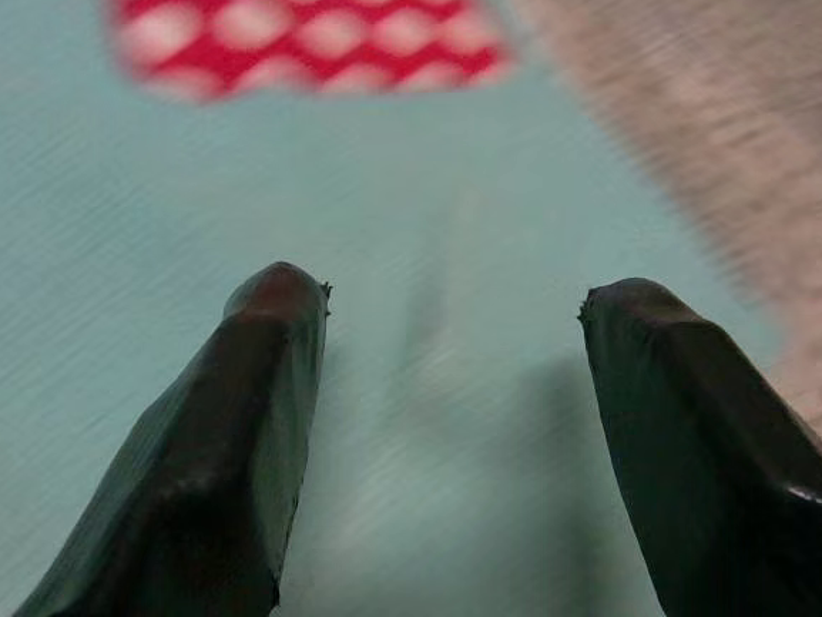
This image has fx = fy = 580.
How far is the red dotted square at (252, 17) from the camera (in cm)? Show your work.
Physical size ≈ 11.8 cm
Endpoints: (113, 17), (482, 17)
Size in pixels = 482 − 113 = 369 px
Depth = focal length × physical size / size in pixels = 580 × 11.8 / 369 = 18.5 cm
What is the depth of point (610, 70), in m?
0.213
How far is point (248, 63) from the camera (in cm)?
15.2
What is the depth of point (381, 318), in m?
0.116
